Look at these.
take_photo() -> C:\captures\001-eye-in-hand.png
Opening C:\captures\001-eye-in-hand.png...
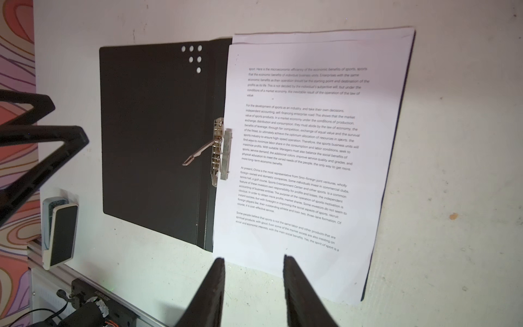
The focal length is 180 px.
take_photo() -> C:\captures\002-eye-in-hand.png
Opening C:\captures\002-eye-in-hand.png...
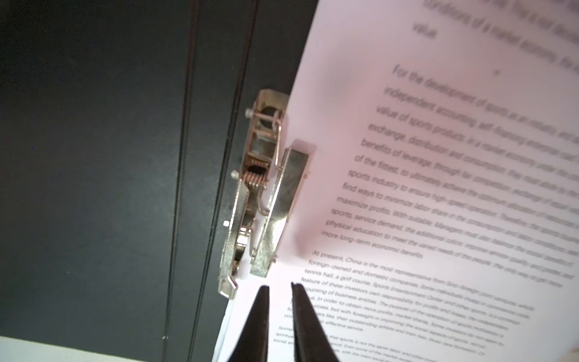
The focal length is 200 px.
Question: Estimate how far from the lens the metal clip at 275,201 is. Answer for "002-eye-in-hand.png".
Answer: It's about 0.096 meters away.

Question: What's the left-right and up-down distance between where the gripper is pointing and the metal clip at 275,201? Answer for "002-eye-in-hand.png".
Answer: Jog 0.000 meters left and 0.036 meters up.

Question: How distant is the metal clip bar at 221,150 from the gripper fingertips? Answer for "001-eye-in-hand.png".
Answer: I'd put it at 0.203 meters.

